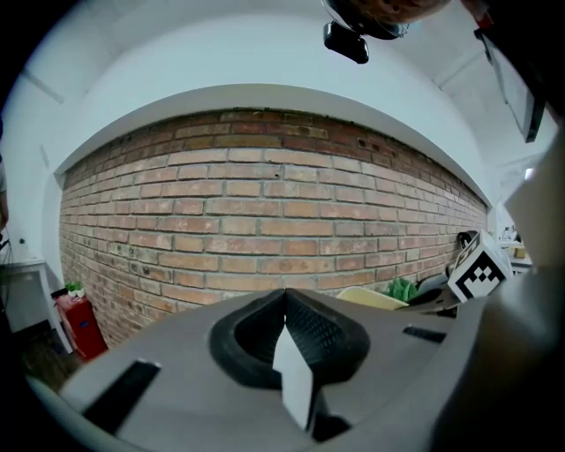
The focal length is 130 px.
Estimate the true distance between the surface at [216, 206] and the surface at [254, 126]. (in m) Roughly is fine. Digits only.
0.31
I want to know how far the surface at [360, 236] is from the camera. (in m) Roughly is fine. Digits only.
0.42
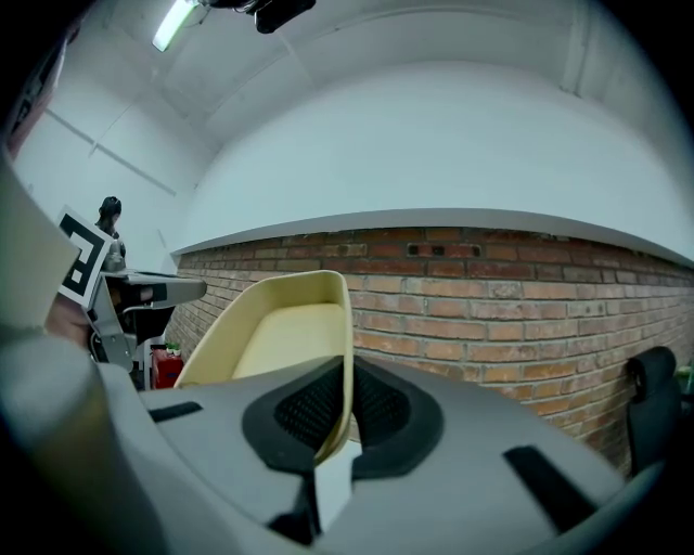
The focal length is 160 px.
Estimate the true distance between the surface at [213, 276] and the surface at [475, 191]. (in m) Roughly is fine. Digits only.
1.36
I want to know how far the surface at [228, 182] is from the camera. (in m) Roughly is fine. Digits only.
0.93
